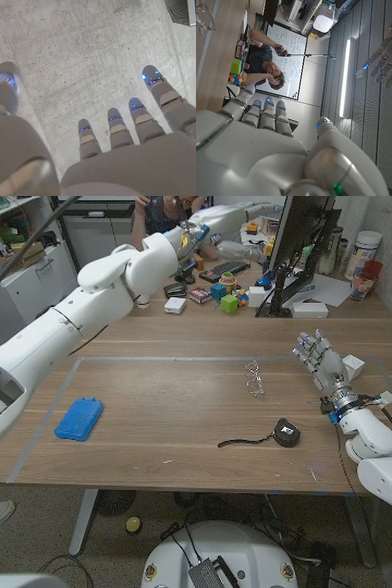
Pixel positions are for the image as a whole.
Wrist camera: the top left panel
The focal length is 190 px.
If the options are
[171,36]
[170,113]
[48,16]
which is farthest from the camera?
[171,36]

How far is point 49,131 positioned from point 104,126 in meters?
0.33

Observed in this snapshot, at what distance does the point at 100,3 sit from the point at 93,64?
331 millimetres

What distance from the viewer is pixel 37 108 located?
818 millimetres

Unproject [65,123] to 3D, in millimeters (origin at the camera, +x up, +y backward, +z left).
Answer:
(-115, -909, 163)

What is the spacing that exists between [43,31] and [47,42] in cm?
4.8

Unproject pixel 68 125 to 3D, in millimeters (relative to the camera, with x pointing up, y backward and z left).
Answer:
(-124, -919, 152)

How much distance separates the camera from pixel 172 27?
151.0 centimetres

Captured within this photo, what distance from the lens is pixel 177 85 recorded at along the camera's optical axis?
1.53 meters

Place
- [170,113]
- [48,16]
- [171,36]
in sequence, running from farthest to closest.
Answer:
[171,36], [48,16], [170,113]

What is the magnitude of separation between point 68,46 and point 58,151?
478 mm

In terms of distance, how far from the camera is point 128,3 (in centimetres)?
121.2

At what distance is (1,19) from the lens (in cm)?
73.1

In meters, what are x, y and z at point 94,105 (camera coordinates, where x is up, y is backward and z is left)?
(-0.038, -1.023, 0.025)

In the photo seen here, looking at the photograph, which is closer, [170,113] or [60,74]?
[170,113]

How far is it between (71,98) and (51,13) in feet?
1.27

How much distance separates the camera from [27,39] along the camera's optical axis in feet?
2.62

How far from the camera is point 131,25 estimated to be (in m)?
1.22

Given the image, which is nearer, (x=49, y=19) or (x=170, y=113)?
(x=170, y=113)

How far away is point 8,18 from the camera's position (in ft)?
2.45

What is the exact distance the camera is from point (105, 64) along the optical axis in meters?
1.08

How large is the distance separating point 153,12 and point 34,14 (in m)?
0.88
